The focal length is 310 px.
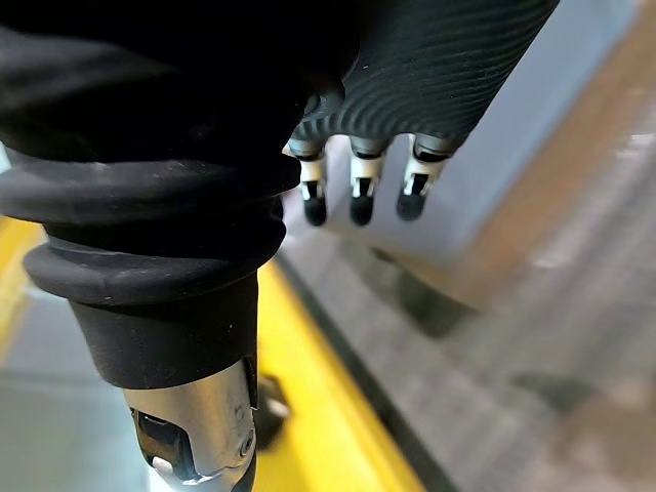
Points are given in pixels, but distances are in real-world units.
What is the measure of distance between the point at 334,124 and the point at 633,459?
23.40 inches

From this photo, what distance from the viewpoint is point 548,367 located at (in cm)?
48.9

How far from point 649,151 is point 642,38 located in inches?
8.00

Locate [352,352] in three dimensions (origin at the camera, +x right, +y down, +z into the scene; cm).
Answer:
(7.8, 22.7, 75.0)

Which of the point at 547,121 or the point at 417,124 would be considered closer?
the point at 417,124

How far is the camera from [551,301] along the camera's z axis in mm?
507

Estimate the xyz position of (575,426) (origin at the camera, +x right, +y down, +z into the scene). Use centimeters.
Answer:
(37.4, 24.7, 44.9)

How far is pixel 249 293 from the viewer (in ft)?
0.250

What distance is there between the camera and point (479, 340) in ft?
1.860

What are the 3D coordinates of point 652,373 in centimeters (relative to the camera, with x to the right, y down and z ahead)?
(44.8, 15.6, 40.7)

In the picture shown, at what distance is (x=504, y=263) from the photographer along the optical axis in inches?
22.59

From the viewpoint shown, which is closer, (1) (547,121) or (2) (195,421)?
(2) (195,421)

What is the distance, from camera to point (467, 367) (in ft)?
1.865

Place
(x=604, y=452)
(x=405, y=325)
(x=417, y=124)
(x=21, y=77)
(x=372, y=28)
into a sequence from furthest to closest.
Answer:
(x=405, y=325), (x=604, y=452), (x=417, y=124), (x=372, y=28), (x=21, y=77)

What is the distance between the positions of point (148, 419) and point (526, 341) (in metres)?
0.593

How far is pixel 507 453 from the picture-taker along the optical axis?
0.495 metres

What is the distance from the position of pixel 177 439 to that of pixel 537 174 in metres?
0.642

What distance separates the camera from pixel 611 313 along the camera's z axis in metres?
0.454

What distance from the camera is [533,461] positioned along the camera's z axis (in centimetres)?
47.0

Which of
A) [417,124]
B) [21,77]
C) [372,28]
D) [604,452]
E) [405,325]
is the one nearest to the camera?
[21,77]

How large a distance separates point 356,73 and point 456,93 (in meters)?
0.033

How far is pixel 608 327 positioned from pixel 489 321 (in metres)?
0.161
